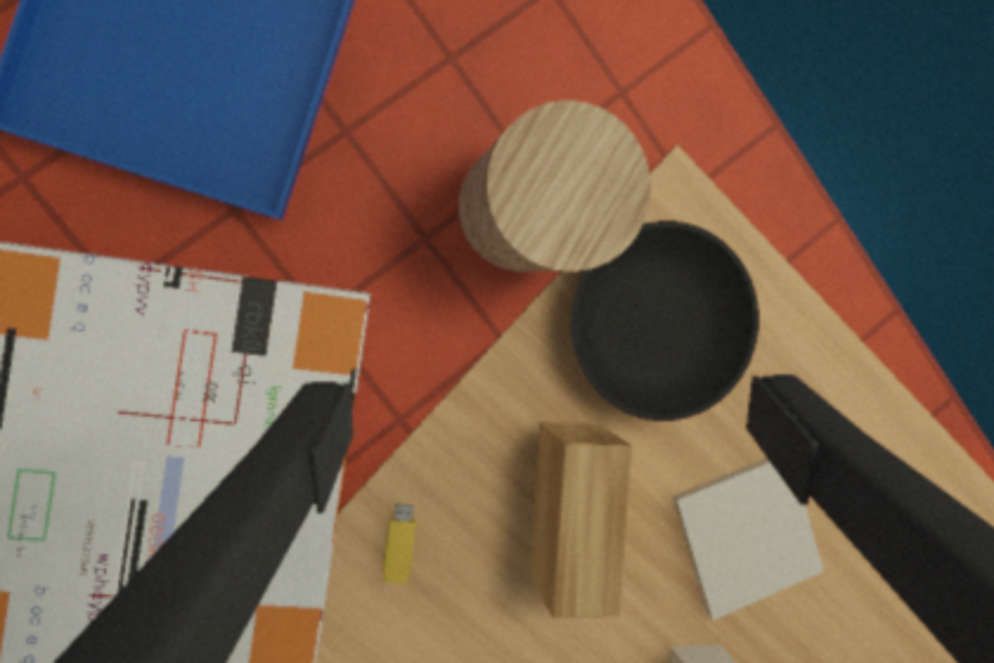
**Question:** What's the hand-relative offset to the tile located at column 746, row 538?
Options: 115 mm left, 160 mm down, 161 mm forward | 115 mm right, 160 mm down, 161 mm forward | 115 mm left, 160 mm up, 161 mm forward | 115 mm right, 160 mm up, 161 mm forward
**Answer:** 115 mm right, 160 mm down, 161 mm forward

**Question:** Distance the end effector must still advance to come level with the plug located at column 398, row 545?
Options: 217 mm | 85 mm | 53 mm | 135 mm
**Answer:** 135 mm

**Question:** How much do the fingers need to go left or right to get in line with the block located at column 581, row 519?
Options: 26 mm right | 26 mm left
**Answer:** 26 mm right

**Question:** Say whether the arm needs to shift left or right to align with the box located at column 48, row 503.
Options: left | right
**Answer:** left

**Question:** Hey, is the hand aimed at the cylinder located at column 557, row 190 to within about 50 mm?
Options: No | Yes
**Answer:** Yes

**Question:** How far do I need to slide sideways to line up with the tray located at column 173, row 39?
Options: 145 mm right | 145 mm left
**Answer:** 145 mm left

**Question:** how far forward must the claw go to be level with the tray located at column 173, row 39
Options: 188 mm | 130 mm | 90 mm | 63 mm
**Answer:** 188 mm

